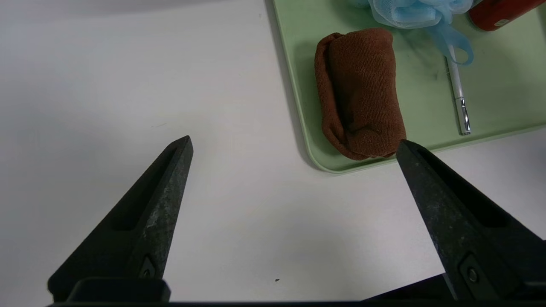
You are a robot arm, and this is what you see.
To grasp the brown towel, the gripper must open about 72 mm.
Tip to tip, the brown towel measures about 122 mm.
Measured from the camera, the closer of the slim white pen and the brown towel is the brown towel.
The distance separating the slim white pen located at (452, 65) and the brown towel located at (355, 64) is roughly 172 mm.
